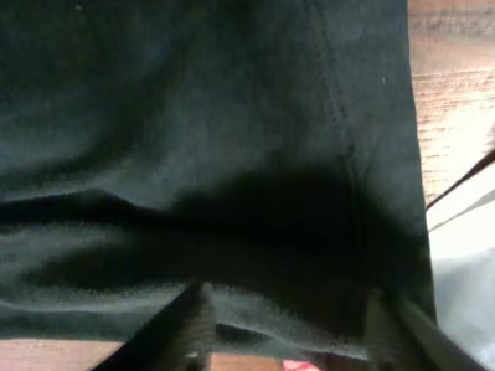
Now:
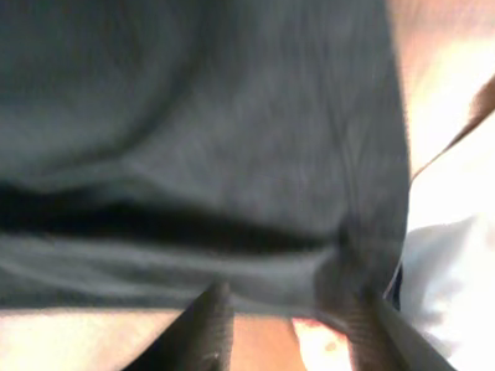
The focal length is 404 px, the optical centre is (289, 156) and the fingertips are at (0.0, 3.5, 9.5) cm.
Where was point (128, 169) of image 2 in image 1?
[91, 182]
